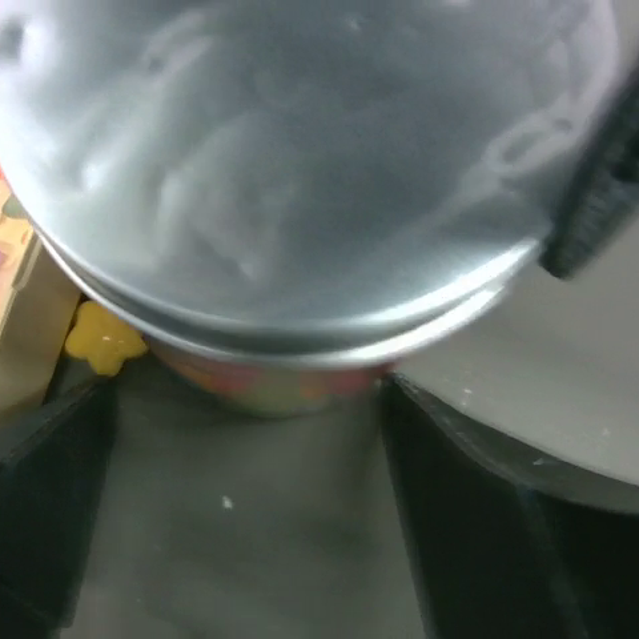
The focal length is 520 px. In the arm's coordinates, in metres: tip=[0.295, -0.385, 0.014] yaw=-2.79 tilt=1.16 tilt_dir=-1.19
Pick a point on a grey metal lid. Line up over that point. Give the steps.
Grey metal lid: at (290, 180)
Spot straight below the gripper: (245, 387)
Error right in the image ~ 0.011 m
Error up in the image ~ 0.009 m
Image right, in the arm's axes = (cos(yaw), sin(yaw)) = (cos(-2.79), sin(-2.79)) = (-0.939, -0.344)
Image up, in the arm's axes = (-sin(yaw), cos(yaw)) = (0.344, -0.939)
Move = error right * image right + error up * image up = 0.011 * (-0.939, -0.344) + 0.009 * (0.344, -0.939) = (-0.007, -0.012) m
New position = tip + move = (0.295, -0.385) + (-0.007, -0.012) = (0.288, -0.397) m
Length of the move = sqrt((-0.007)**2 + (-0.012)**2) = 0.014 m
Lined up already (within 0.02 m)? 0.014 < 0.02, so yes
